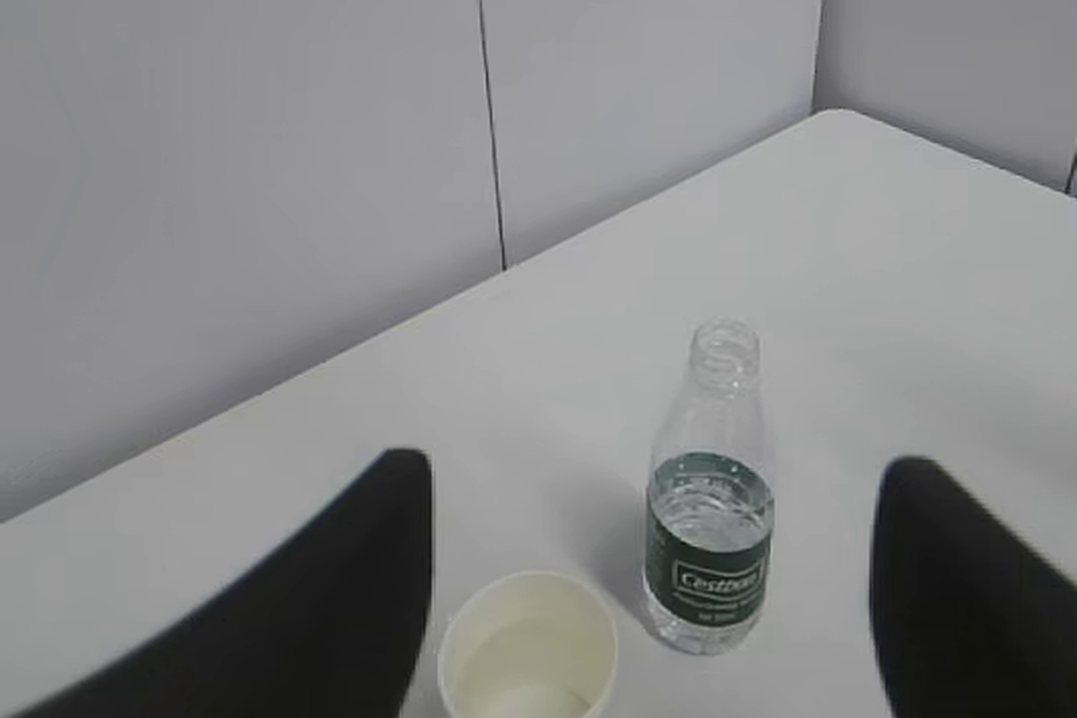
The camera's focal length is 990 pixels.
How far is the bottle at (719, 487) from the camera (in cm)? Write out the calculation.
Actual size ≈ 5.7 cm
Edges: (648, 484), (771, 490)
Size in pixels = √((771 - 648)² + (490 - 484)²) = 123 px
Distance = focal length × actual size / size in pixels = 990 × 5.7 / 123 = 45.9 cm
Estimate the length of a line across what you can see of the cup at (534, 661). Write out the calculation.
Actual size ≈ 6.9 cm
Edges: (438, 661), (616, 661)
Size in pixels = 616 - 438 = 178 px
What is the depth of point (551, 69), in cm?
74.6
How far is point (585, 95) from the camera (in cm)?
78.5
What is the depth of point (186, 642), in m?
0.077
